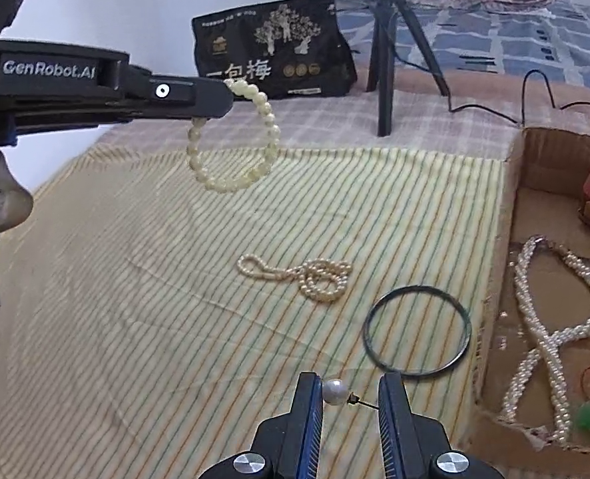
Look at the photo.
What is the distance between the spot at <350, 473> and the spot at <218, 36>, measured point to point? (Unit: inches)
I'd say 23.2 inches.
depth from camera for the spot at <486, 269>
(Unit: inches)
About 10.6 inches.
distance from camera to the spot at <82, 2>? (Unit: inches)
It's roughly 21.5 inches from the lens.
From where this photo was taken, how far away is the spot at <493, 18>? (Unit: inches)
I'd say 34.1 inches.
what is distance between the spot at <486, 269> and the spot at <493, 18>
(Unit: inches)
The distance is about 36.4 inches.
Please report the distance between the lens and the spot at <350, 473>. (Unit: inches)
Approximately 7.6 inches.
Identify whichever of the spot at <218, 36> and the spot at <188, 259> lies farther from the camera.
The more distant is the spot at <218, 36>.
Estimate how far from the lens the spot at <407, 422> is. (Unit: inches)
Estimated at 3.5 inches.
